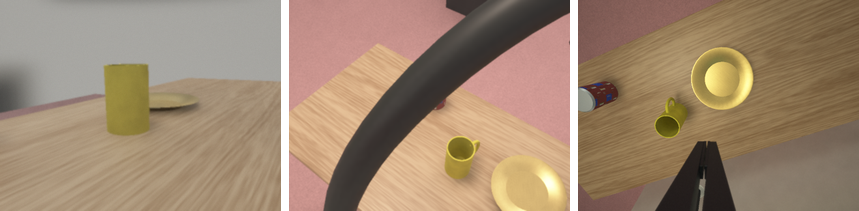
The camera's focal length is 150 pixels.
What is the distance between the camera and the can at 596,95? No need to be exact. Answer: 43 cm
What's the camera's distance to the mug at 668,123? No need to be exact. Answer: 53 cm
Depth reading at the plate at 722,78? No need to be exact. Answer: 51 cm
Which of point 584,88 and point 614,164 is at the front, depth-wise? Answer: Point 584,88
how far is the mug at 668,123 from the plate at 722,78 in real life
No need to be exact. Answer: 25 cm
